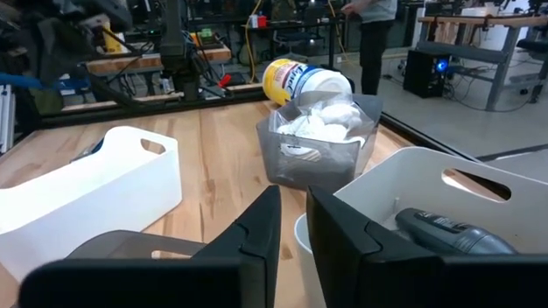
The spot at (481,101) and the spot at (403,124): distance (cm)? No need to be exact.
~339 cm

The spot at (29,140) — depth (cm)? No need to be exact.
60 cm or so.

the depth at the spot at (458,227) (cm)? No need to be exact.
It's 25 cm away.

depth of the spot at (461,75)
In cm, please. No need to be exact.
Roughly 351 cm.

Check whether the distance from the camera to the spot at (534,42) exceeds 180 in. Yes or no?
No

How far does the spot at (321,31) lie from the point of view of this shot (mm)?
About 4565 mm from the camera.

